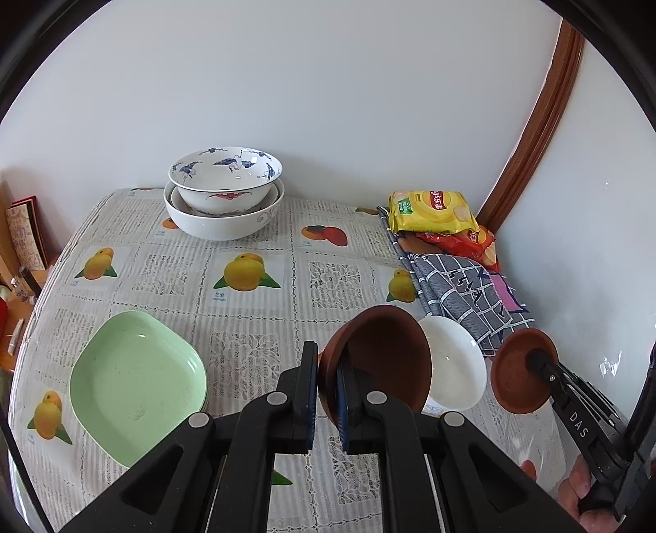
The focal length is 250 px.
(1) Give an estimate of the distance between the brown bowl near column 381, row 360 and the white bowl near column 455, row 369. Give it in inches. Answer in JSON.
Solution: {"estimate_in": 8.5}
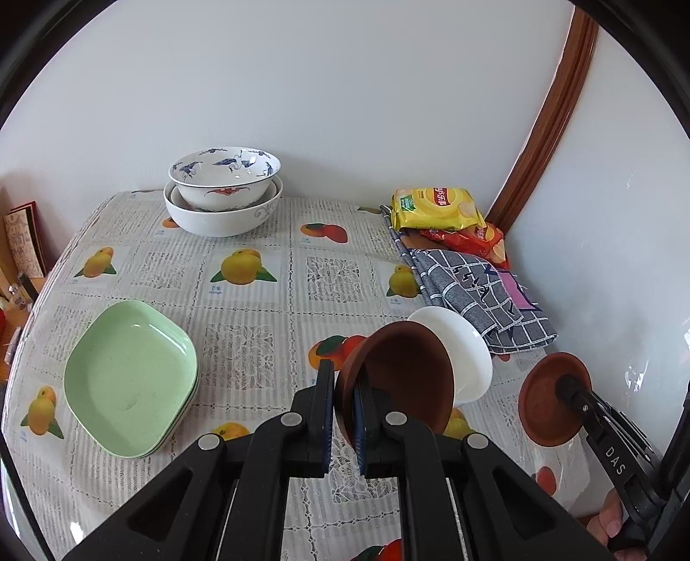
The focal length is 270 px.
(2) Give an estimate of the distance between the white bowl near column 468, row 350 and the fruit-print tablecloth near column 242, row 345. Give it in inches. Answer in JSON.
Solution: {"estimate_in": 10.5}
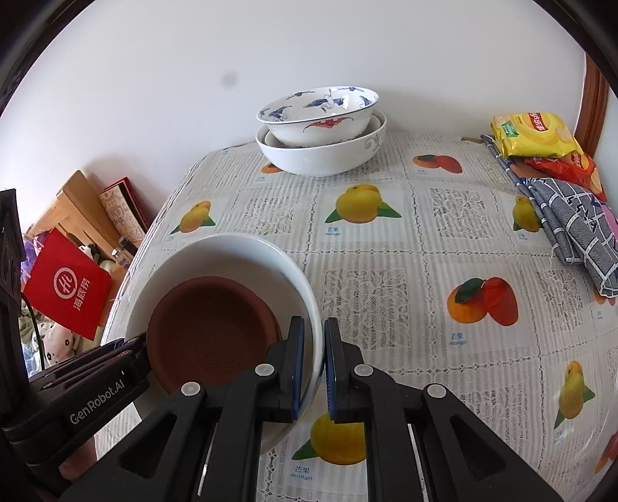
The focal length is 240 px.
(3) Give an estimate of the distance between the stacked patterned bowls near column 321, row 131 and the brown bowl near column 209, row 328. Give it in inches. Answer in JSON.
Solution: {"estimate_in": 9.8}
